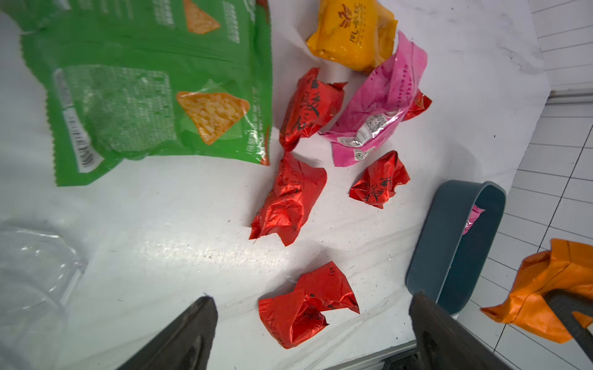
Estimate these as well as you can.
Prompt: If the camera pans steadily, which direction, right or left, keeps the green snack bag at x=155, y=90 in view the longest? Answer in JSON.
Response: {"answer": "left"}

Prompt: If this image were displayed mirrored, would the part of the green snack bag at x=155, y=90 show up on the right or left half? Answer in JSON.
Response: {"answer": "right"}

